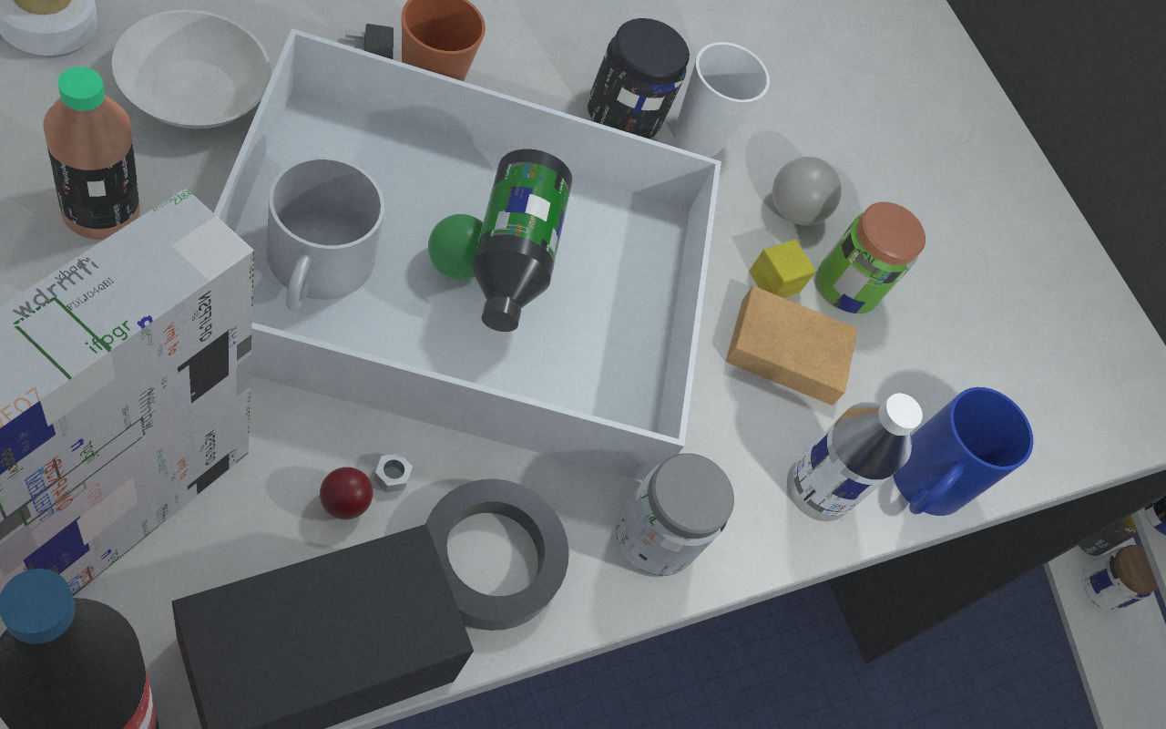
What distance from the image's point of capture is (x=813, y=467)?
964 millimetres

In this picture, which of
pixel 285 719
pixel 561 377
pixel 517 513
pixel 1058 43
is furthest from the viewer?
pixel 1058 43

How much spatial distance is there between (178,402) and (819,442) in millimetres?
507

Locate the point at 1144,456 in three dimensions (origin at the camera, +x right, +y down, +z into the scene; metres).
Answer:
(0.545, 0.090, 1.131)

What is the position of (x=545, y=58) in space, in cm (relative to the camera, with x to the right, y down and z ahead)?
(-3.8, -31.0, 118.2)

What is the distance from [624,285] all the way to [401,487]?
0.290m

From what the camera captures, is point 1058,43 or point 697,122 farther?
point 1058,43

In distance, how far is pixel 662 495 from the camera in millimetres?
867

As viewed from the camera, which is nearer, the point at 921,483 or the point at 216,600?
the point at 216,600

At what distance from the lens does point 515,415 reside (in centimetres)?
91.8

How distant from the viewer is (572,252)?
1.069 metres

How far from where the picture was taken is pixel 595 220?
1094mm

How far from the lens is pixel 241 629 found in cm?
75.2

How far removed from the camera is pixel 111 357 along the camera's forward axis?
0.619 m

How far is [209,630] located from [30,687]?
6.79 inches

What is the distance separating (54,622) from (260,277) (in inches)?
19.31

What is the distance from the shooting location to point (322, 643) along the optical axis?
2.497 feet

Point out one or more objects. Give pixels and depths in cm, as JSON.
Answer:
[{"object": "bottle", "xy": [91, 157], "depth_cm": 86.7}, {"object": "jar", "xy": [639, 77], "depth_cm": 107.9}]
